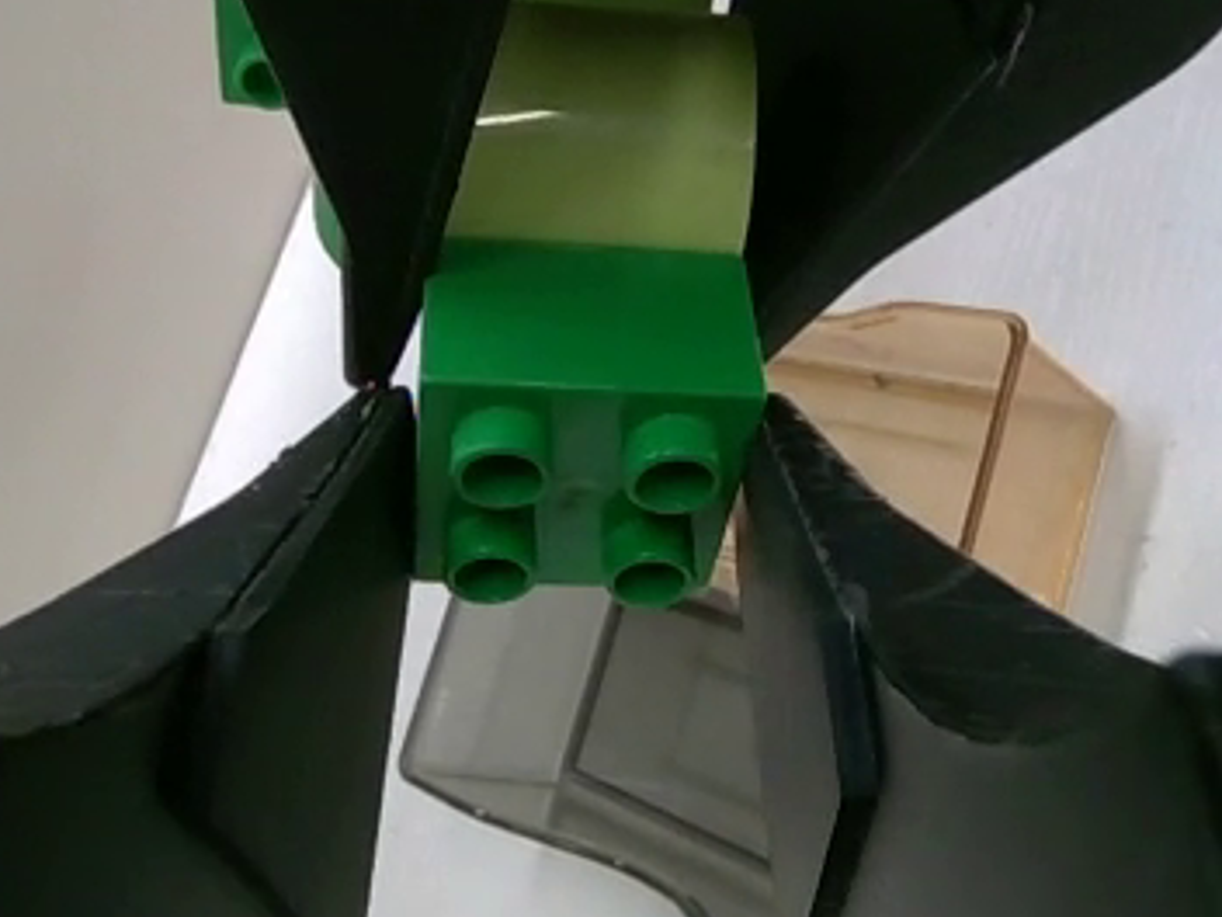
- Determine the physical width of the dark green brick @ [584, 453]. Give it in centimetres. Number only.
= 3.1
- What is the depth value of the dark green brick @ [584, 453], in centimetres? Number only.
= 12.9
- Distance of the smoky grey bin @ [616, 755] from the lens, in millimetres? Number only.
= 423
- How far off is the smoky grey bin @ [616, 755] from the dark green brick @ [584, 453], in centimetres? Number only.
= 32.3
